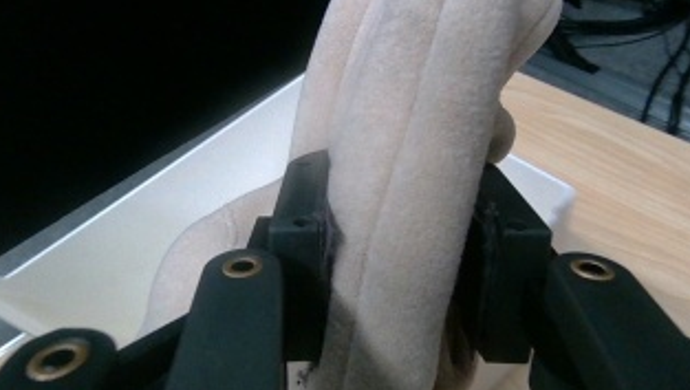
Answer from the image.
Please tell me the depth of point x=644, y=245 as seen from the camera.
35.7 cm

depth of point x=430, y=12
7.5 cm

What's the spatial distance between point x=430, y=12 and point x=54, y=318?
35.3 cm

Which of these is closer to the viewer: point x=635, y=53 or point x=144, y=212?
point x=144, y=212

Could you check if point x=642, y=49 is closer to the camera than 200 cm?
yes

Give the depth of point x=561, y=95 relative to the camera.
47.2 cm

Guess how far point x=54, y=318 is from the lens.
33.2 cm

